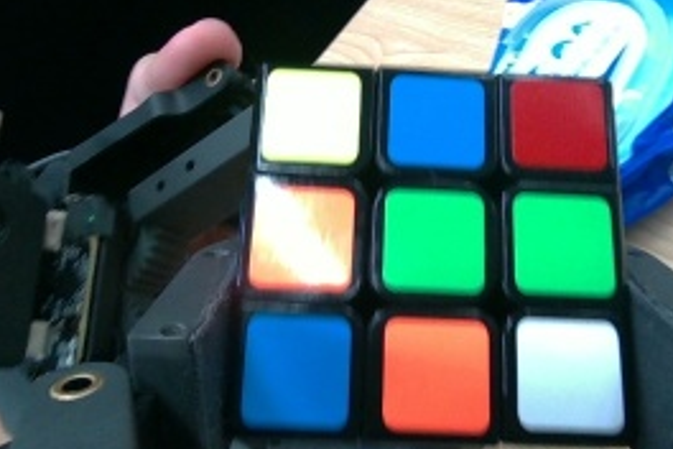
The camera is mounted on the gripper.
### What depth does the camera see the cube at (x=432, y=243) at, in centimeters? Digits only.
8.3

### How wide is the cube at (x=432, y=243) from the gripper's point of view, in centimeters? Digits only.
1.5

